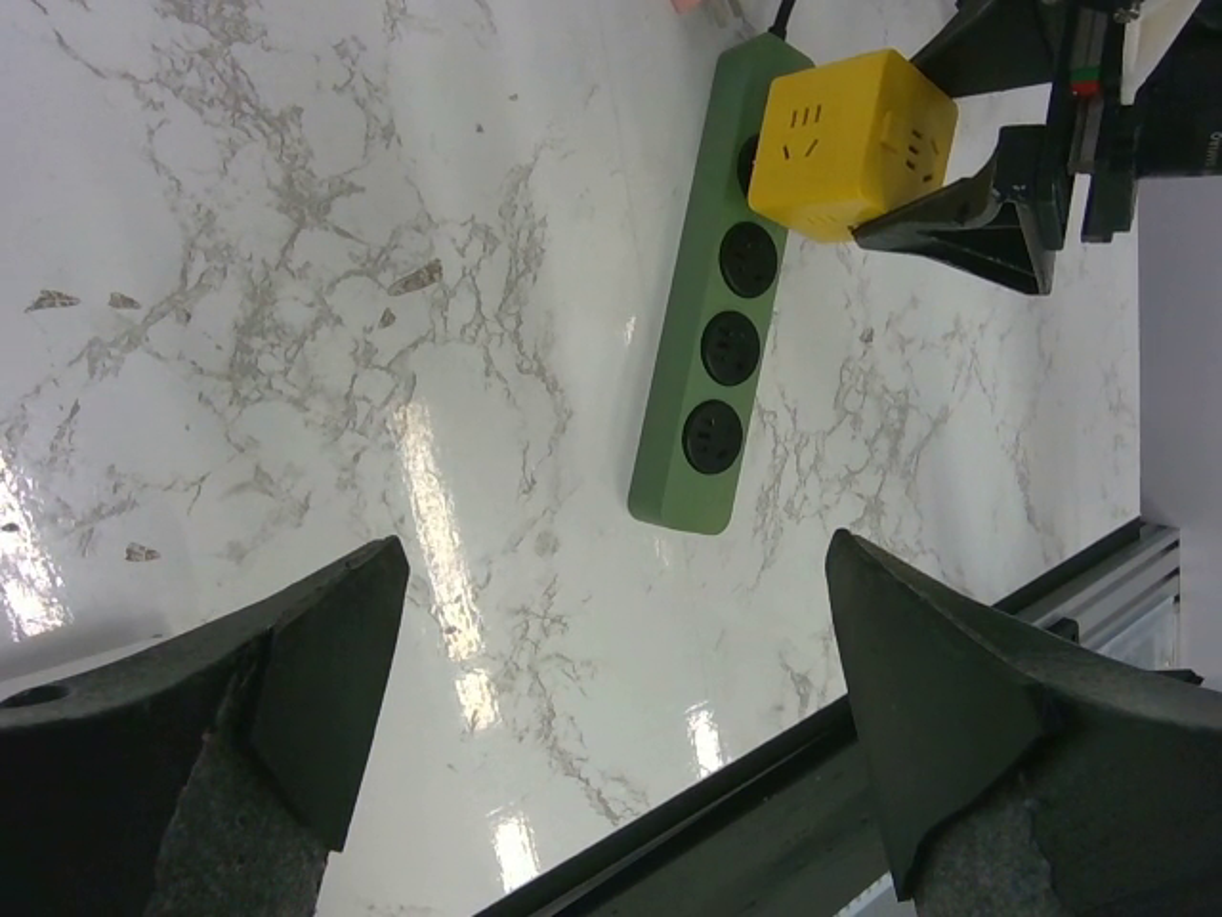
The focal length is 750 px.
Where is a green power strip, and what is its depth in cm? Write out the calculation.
Pixel: (728, 268)
Opposite edges: (675, 272), (775, 292)
Span in the image = sqrt((775 - 675)^2 + (292 - 272)^2) = 102 px
Actual span: about 5.1 cm
Distance = focal length * actual span / span in the image = 750 * 5.1 / 102 = 37.5 cm
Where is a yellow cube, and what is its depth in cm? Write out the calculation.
Pixel: (860, 132)
Opposite edges: (834, 241), (874, 53)
Span in the image = sqrt((874 - 834)^2 + (241 - 53)^2) = 192 px
Actual span: about 7.6 cm
Distance = focal length * actual span / span in the image = 750 * 7.6 / 192 = 29.7 cm
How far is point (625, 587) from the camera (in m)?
0.387
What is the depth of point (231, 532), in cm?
28.6
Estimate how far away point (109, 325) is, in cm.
25.8
